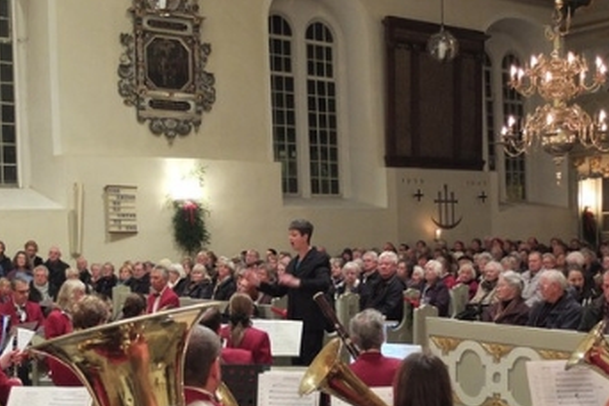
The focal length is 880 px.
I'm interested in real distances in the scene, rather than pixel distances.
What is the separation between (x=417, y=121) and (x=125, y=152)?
22.2ft

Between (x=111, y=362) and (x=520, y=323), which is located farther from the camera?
(x=520, y=323)

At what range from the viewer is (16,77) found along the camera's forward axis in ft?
46.9

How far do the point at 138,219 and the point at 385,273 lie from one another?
584 cm

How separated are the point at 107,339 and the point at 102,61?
41.9ft

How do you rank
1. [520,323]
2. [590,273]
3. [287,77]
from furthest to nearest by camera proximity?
[287,77] → [590,273] → [520,323]

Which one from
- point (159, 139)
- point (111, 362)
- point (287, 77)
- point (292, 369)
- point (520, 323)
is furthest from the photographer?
point (287, 77)

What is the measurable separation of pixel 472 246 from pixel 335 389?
1431 centimetres

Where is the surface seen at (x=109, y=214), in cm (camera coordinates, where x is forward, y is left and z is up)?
(1408, 314, -18)

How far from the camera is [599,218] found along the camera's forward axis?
21.2 meters

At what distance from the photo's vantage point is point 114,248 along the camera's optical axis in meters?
14.1

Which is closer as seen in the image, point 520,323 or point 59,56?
point 520,323

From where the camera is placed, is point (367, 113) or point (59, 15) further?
point (367, 113)

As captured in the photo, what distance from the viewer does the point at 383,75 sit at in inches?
712

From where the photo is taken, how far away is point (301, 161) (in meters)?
17.8

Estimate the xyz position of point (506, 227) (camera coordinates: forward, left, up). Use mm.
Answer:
(20180, -4532, -547)

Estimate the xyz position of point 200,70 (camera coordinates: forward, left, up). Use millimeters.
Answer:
(15276, 1805, 2293)

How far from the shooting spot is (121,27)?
14.5 metres

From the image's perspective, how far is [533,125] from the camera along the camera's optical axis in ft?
40.8

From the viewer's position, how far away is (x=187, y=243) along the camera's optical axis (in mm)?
14723

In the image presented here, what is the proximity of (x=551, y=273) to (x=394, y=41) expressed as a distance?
11.9 meters

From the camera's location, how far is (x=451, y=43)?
630 inches

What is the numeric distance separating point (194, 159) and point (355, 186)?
434 cm
